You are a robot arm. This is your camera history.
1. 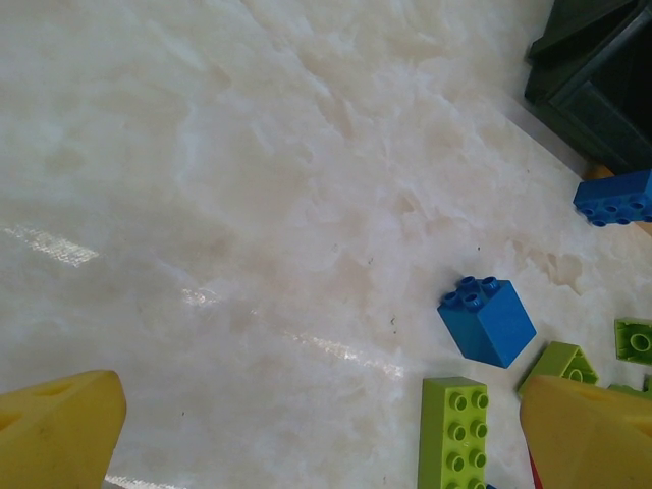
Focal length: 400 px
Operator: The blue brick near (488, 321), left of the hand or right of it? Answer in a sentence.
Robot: To center on the blue brick near (488, 321), the arm must translate right.
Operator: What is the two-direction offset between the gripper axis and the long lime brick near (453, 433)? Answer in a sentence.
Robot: Relative to where the gripper currently aims, the long lime brick near (453, 433) lies 71 mm to the right and 112 mm down.
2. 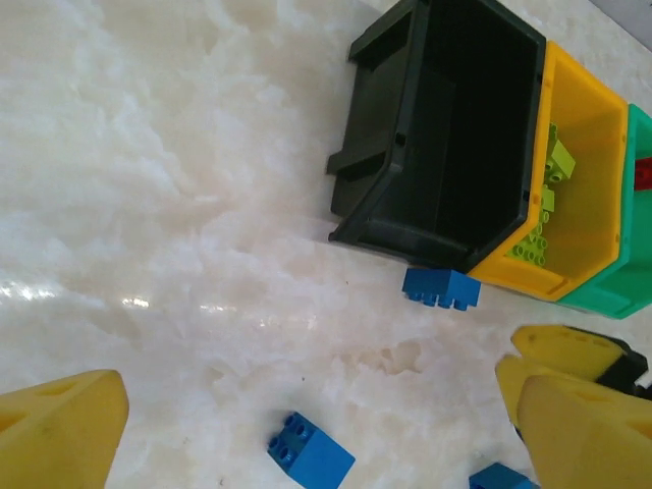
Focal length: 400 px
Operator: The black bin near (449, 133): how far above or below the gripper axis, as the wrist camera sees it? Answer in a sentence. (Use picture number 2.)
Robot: For the arm to point straight at the black bin near (449, 133), its up/down shift in the gripper's own frame is 10 mm up.
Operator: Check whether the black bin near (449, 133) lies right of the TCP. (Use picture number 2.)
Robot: Yes
